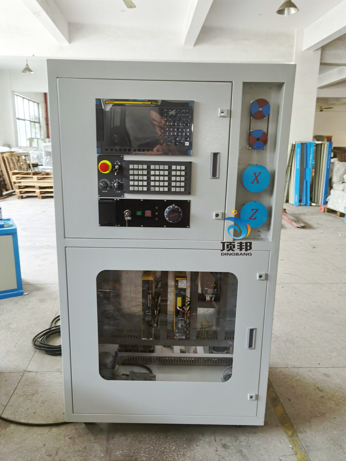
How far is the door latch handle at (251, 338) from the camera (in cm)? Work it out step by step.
Endpoints: (251, 327), (250, 349)
Physical size ≈ 10.1 cm
Size in the image = √((251 - 250)² + (349 - 327)²) = 22 px
Focal length ≈ 360 px
Depth = focal length × physical size / size in the image = 360 × 10.1 / 22 = 165.3 cm
